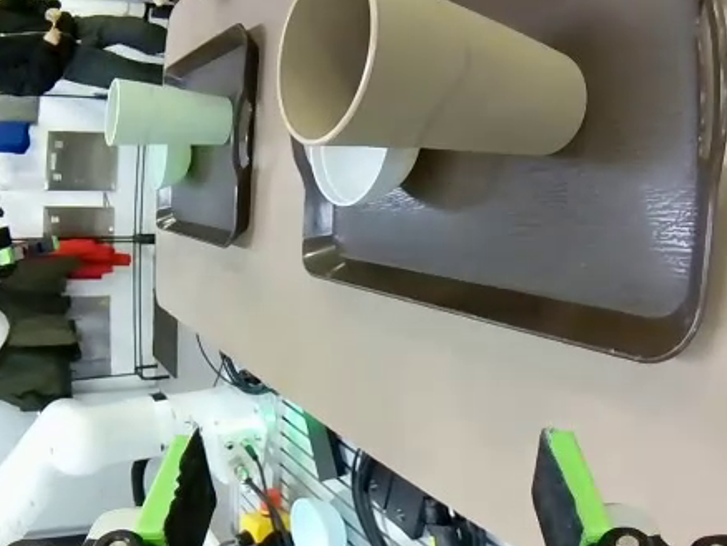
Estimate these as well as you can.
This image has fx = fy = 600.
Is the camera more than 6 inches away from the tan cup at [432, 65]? Yes.
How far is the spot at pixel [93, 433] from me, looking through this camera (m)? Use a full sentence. Along the camera's viewing axis, the spot at pixel [93, 433] is 0.876 meters out.
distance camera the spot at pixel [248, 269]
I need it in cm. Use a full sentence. The camera sees the spot at pixel [248, 269] at a depth of 74.3 centimeters.
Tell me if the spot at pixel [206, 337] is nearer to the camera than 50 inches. Yes.
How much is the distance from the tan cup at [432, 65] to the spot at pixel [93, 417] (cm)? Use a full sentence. The vector from the tan cup at [432, 65] to the spot at pixel [93, 417] has a length of 86.3 centimeters.
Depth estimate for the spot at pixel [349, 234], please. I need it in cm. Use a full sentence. The z-distance from the camera to the spot at pixel [349, 234] is 54.3 centimeters.
